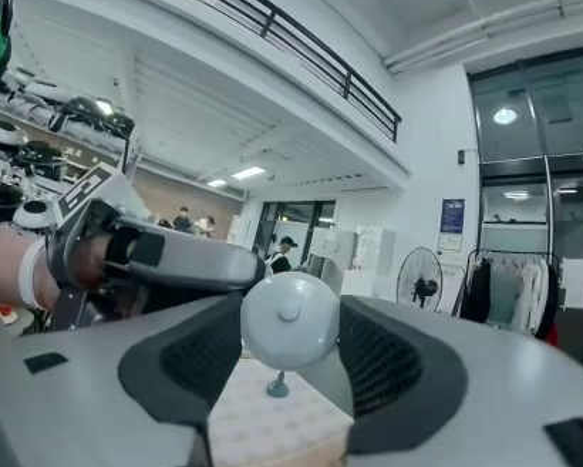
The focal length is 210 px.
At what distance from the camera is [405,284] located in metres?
2.843

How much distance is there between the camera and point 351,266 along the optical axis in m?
3.298

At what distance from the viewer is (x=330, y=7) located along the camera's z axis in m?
2.398

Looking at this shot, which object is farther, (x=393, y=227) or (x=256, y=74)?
(x=393, y=227)

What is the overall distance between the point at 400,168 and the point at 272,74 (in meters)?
2.198

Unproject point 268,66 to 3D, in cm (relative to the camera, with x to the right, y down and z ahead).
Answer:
(-21.5, -150.4, 157.7)

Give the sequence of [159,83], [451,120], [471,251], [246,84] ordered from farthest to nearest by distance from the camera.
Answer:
[451,120] → [471,251] → [159,83] → [246,84]

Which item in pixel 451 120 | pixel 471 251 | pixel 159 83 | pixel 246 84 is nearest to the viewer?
pixel 246 84

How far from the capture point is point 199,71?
4.691ft

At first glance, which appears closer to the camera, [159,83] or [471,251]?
[159,83]

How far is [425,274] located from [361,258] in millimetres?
934

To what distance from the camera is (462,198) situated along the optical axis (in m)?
2.496

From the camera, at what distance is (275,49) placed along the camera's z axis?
5.004ft

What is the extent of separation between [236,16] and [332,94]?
1.462 m

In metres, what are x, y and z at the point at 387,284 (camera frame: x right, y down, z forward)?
(1.379, 0.761, 3.011)

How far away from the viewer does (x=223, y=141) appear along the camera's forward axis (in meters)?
3.180

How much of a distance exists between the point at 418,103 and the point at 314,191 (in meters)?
2.766

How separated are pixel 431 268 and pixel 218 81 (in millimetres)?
3278

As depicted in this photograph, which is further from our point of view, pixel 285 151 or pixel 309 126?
pixel 285 151

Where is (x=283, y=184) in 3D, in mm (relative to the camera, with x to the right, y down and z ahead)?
(-169, -1057, 4570)

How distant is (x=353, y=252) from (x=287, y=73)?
2.663 m

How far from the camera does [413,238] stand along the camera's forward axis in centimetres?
297.4

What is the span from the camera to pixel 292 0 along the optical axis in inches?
79.09
